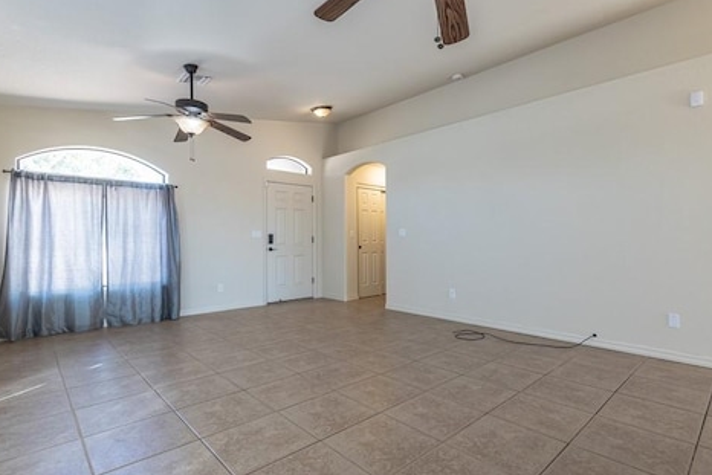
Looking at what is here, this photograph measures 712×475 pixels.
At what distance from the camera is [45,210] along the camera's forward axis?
4524 mm

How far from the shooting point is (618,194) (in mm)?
3497

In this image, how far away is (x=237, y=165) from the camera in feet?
19.8

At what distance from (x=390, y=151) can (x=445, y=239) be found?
171cm

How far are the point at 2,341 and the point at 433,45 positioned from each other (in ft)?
18.7

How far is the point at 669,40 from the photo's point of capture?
3.22m

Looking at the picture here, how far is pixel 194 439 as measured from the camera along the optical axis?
7.13 ft

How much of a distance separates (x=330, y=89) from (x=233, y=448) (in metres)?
4.07

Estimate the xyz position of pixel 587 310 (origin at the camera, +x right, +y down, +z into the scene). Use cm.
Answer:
(240, 76, 371)

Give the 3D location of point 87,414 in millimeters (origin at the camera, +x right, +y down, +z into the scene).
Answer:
(-1775, 1181, 2537)

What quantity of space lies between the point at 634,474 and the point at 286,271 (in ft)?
18.3

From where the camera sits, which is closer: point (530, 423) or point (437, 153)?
point (530, 423)

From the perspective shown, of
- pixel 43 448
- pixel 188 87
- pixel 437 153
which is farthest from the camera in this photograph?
pixel 437 153

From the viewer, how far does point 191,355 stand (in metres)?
3.71

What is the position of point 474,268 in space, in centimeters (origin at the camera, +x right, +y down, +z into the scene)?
(154, 40, 471)

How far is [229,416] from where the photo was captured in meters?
2.44

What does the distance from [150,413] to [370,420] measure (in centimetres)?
147

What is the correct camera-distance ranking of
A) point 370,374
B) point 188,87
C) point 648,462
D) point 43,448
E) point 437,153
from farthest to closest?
point 437,153
point 188,87
point 370,374
point 43,448
point 648,462

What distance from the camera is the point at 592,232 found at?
12.1 feet

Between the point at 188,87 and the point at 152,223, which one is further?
the point at 152,223

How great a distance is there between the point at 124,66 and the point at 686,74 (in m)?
5.06

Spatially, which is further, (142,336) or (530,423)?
(142,336)

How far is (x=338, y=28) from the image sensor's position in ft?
10.5
